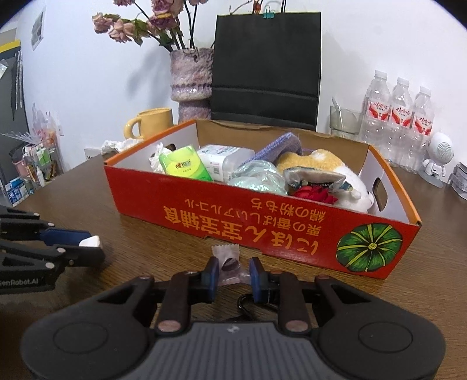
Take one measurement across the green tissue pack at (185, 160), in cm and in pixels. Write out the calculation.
Actual span ≈ 6.2 cm
Edge pixels: (158, 156), (204, 164)
Span in the image = √((204 - 158)² + (164 - 156)²) = 47 px
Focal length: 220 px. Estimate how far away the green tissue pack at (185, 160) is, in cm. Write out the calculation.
Depth = focal length · actual span / span in the image = 220 · 6.2 / 47 = 29.0 cm
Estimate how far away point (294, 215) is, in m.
0.17
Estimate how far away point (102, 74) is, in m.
0.72
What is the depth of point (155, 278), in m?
0.18
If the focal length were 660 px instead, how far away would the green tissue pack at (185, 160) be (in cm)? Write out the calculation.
Depth = focal length · actual span / span in the image = 660 · 6.2 / 47 = 87.1 cm
